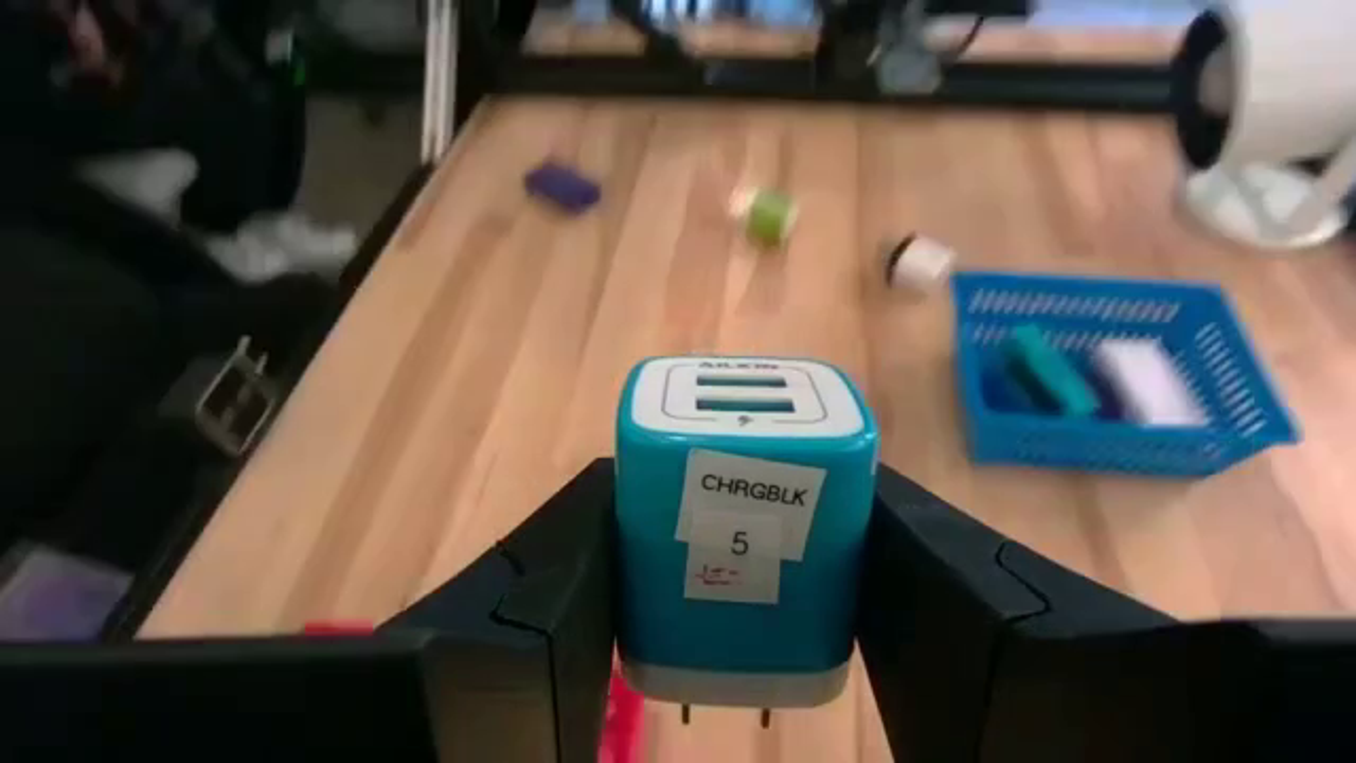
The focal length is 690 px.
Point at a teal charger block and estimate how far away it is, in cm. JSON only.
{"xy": [746, 431], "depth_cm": 8.3}
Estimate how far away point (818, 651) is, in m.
0.090
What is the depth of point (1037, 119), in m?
0.622
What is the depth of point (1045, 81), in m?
0.634
